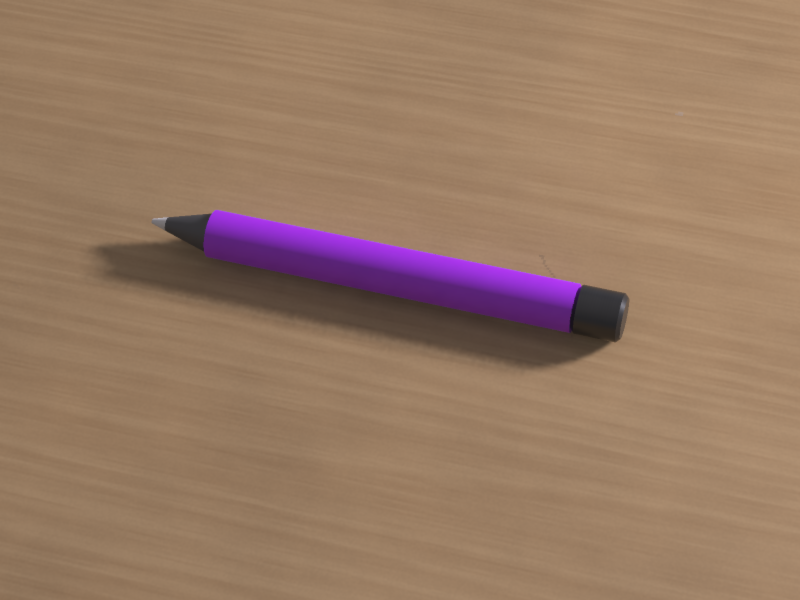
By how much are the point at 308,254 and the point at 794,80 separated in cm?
14.5

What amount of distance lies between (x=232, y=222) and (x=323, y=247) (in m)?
0.025

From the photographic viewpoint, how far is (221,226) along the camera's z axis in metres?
0.503

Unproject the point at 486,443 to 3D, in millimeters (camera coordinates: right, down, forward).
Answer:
(21, 35, 476)

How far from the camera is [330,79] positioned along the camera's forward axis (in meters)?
0.548

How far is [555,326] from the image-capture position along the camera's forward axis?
0.487 meters

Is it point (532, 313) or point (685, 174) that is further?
point (685, 174)

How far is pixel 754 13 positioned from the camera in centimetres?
55.3

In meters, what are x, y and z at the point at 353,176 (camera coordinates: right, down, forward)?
(-0.012, -0.033, 0.527)

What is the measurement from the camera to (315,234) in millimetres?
500

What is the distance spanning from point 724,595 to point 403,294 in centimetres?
11.1

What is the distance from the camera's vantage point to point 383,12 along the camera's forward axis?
0.561 m

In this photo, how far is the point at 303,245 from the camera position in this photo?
49.9 cm

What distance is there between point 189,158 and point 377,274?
7.2 centimetres

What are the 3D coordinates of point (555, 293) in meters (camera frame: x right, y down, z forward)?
(0.038, -0.002, 0.485)

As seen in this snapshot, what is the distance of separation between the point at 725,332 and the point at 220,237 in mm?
130

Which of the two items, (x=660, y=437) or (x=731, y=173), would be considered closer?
(x=660, y=437)

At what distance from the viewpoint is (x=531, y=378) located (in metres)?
0.486

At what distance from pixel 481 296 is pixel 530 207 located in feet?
0.129

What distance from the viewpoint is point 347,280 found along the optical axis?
498 mm
